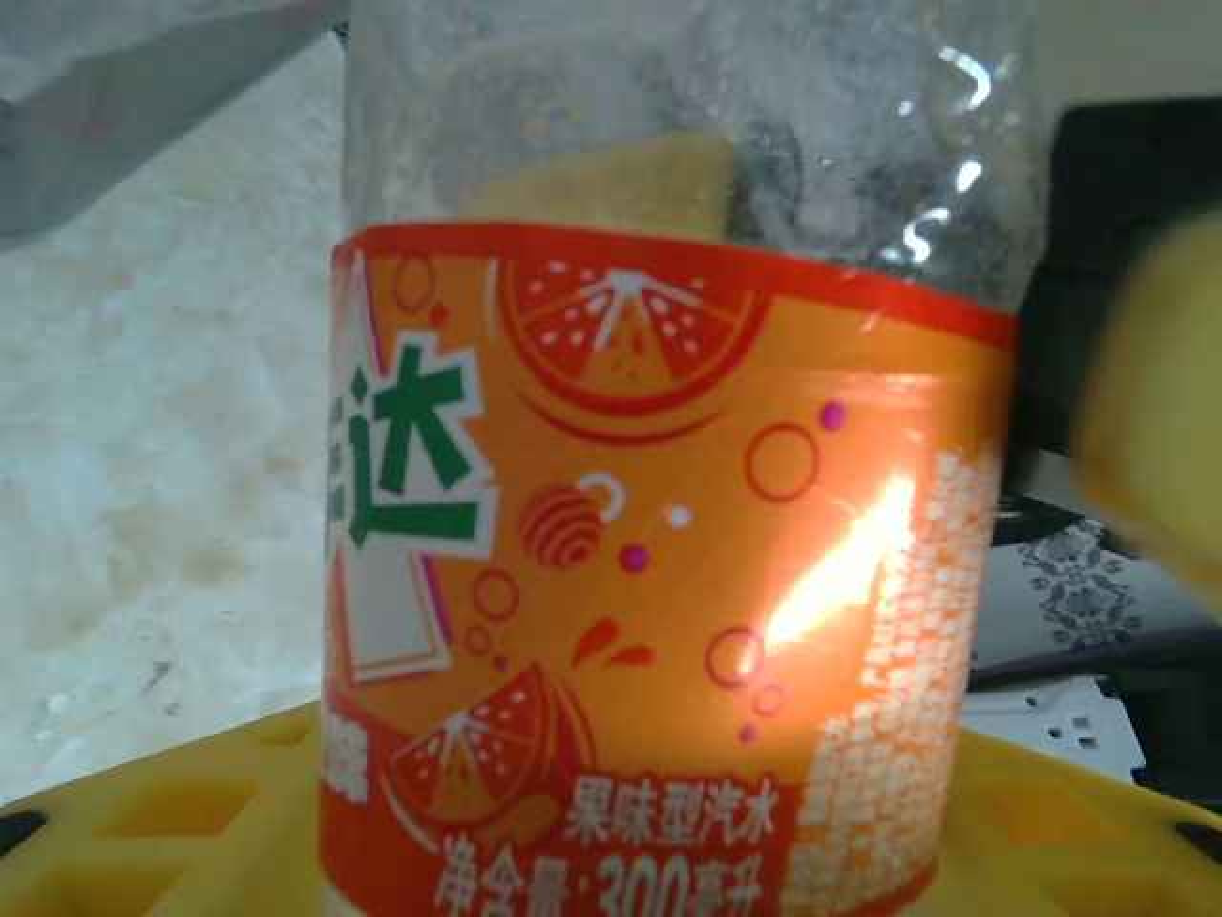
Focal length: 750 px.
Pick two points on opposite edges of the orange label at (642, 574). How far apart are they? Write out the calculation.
Real span ≈ 5.2 cm
Opposite edges: (328, 567), (979, 583)
Apparent span = √((979 - 328)² + (583 - 567)²) = 651 px
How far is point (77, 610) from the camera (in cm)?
29.2
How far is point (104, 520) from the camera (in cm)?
31.2
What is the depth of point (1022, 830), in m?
0.07
